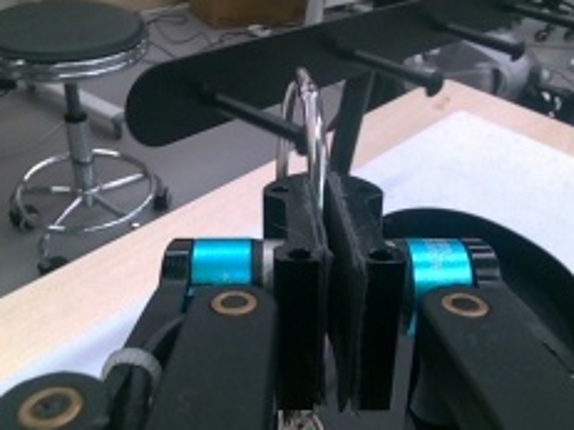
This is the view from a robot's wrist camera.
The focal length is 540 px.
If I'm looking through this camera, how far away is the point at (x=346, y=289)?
Around 9.1 centimetres
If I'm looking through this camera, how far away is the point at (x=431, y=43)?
Around 24.0 centimetres
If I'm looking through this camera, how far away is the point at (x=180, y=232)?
Around 40.8 centimetres
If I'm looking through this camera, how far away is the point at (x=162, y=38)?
Around 235.1 centimetres
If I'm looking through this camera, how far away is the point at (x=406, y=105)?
Around 61.9 centimetres
